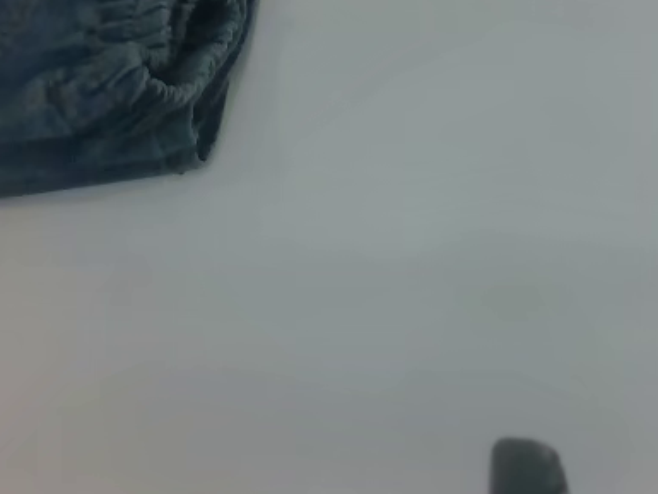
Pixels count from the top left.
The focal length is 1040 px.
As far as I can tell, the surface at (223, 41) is 524 millimeters from the camera.
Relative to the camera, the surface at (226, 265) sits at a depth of 488 millimeters.
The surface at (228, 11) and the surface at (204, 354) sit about 181 millimeters from each other.
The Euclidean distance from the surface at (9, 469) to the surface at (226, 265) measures 126 millimeters.
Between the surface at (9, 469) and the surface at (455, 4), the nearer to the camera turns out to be the surface at (9, 469).
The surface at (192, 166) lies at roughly 512 millimeters from the camera.
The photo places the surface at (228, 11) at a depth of 533 millimeters.
